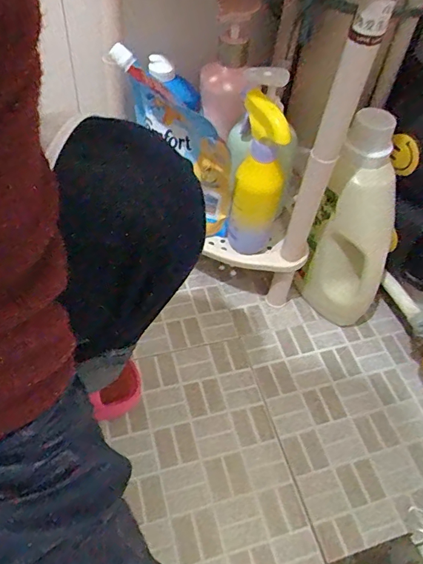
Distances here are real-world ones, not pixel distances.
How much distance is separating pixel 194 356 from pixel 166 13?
496 mm

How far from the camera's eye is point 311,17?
48.0cm

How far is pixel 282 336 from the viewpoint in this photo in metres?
0.632

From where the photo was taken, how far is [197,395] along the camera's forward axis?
569mm

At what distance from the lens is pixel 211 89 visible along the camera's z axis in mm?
572

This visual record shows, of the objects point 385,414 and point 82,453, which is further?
point 385,414

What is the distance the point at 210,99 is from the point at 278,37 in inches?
4.66

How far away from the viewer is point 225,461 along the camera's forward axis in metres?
0.522

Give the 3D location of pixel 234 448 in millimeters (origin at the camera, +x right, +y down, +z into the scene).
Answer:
(28, 201, 532)

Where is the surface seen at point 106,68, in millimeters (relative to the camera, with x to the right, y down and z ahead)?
(-127, -260, 538)

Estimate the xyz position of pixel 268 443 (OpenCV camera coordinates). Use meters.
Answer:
(0.069, 0.198, 0.540)

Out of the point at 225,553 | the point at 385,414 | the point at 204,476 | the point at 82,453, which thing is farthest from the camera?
the point at 385,414

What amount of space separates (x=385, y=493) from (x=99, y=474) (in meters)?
0.384

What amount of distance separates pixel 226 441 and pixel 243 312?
0.192 metres

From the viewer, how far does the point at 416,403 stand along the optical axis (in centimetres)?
57.7

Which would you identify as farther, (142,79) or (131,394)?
(131,394)

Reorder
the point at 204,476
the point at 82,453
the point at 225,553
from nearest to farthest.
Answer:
1. the point at 82,453
2. the point at 225,553
3. the point at 204,476

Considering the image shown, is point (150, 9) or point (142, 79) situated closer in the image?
point (142, 79)

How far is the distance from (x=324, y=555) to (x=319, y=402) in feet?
0.558

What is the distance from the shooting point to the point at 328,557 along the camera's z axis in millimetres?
470

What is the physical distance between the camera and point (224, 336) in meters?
0.623

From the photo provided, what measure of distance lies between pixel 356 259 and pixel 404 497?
0.285 metres

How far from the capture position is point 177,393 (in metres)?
0.570
